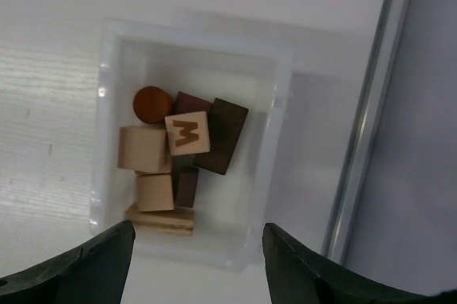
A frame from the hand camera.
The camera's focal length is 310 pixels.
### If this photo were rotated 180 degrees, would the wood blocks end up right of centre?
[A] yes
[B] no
A

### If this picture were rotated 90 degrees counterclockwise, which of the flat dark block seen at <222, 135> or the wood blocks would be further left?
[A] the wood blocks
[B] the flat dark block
B

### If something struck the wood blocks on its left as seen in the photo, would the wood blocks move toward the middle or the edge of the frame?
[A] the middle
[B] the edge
A

